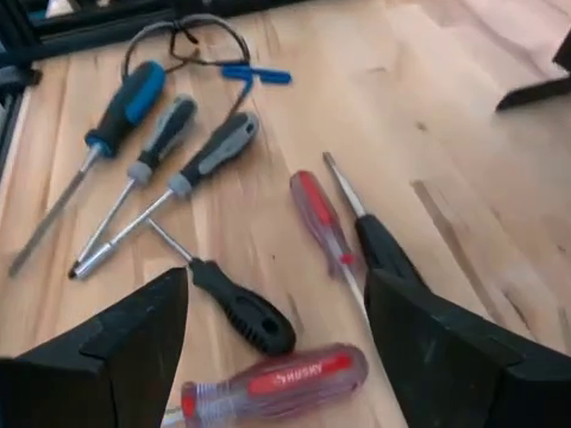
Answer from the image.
> From the tips of the fingers, how far forward along the approach axis is the blue-handled screwdriver seen at (136, 96)? (in centimeters)
Approx. 30.1 centimetres
> I'm trying to aim at the blue-handled screwdriver seen at (136, 96) — tell me the sideways and up/down shift. (in centimeters)
11.6 centimetres left and 3.3 centimetres up
> side-to-side offset of the red-handled screwdriver seen at (296, 381) from fingertips
(in centimeters)
1.9 centimetres right
> Am I, at my fingertips, closer than 8.9 centimetres to the black-handled screwdriver seen at (259, 321)? (Y/N)
N
> Advance the TCP 10 centimetres along its approach direction: would it remain short of the red-handled screwdriver seen at (296, 381)? (Y/N)
N
